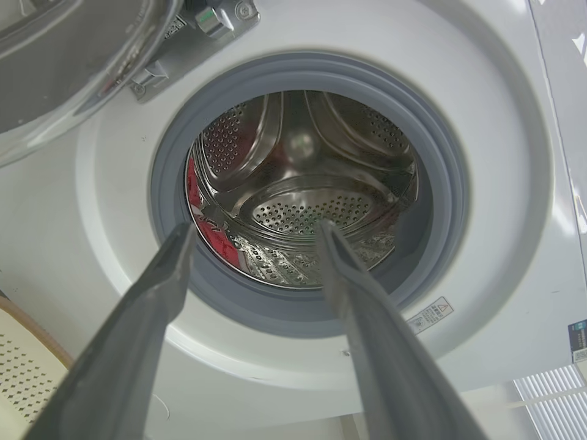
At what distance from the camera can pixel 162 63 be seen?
271 millimetres

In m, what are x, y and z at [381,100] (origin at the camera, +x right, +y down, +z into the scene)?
(0.079, -0.108, 0.280)

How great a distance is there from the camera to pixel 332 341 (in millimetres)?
421

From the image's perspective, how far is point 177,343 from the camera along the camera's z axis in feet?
1.378

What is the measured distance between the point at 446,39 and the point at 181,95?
241 millimetres

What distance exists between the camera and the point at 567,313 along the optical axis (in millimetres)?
351

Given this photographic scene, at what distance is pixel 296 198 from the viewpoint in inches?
29.18

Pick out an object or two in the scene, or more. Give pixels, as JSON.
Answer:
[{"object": "grey rubber door ring", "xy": [274, 307]}]

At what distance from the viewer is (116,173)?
0.330m

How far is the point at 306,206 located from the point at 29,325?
0.572m

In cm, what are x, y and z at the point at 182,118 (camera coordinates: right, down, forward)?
(-11.3, -10.3, 29.7)

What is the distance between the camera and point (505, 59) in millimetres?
251

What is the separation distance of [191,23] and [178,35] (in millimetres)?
45

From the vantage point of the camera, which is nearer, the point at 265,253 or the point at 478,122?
the point at 478,122

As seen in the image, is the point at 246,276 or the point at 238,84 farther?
the point at 246,276

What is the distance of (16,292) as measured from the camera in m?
0.405

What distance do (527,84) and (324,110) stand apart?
416 millimetres

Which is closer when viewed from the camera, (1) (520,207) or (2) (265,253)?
(1) (520,207)
